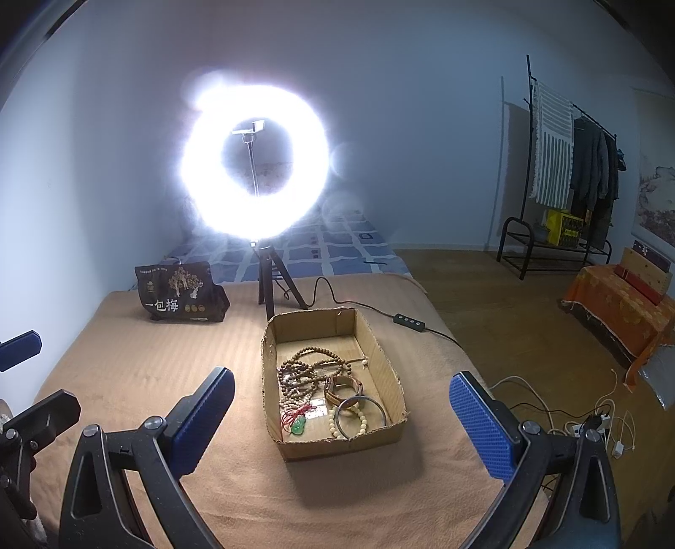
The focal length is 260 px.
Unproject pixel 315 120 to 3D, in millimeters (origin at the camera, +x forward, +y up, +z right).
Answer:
(358, 285, -40)

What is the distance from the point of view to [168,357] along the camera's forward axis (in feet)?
1.415

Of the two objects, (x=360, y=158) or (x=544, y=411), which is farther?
(x=360, y=158)

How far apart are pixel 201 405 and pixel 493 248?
2.384 meters

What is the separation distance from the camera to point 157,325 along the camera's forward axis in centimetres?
51.9

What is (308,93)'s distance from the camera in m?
1.276

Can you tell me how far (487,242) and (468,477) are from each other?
2.120 metres

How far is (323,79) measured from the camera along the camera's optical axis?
1234 mm

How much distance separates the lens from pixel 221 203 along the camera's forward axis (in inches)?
17.36

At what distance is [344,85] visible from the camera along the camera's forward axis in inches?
49.91

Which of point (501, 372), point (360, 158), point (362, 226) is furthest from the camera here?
point (360, 158)

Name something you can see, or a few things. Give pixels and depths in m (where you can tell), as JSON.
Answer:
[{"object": "brown bangle", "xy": [343, 389]}, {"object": "black snack bag", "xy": [179, 294], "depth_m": 0.514}, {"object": "shallow cardboard box", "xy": [381, 359], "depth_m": 0.383}, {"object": "dark bangle", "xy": [375, 408]}, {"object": "small tripod", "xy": [270, 292], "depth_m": 0.514}, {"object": "power strip", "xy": [598, 422]}]

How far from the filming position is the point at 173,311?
1.708ft

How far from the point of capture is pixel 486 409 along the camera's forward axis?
2.98 inches

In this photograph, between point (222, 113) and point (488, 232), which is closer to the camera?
point (222, 113)

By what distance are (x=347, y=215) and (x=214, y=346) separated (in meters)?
1.206

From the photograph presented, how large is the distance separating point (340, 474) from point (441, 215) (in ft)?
6.198

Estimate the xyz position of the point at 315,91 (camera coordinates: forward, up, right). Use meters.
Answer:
(1.275, 1.274, -0.152)
